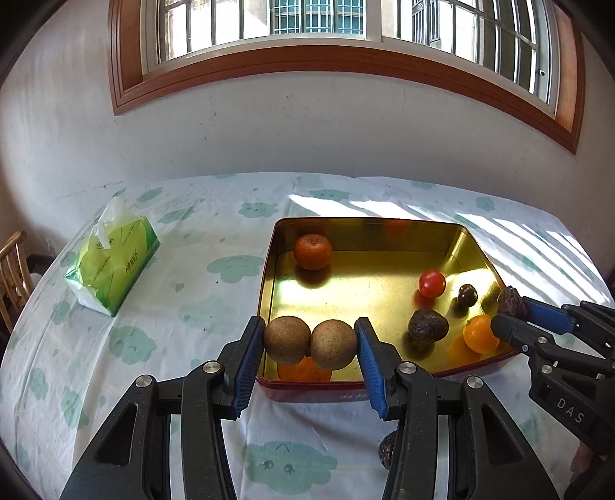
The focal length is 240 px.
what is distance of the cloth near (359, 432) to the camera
roughly 0.142m

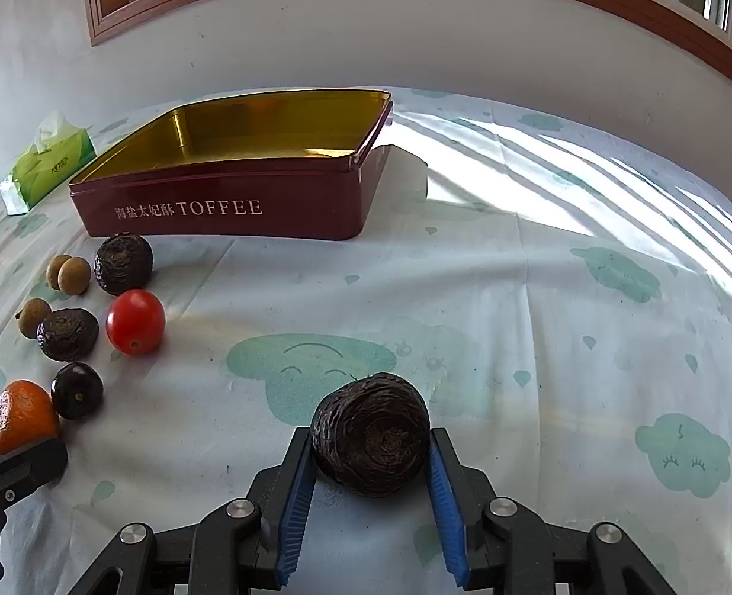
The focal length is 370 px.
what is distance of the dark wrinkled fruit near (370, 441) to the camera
roughly 0.100m

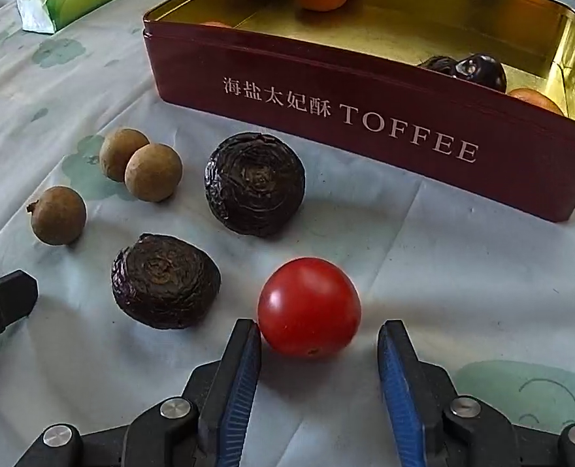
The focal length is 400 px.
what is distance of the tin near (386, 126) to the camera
roughly 0.161m

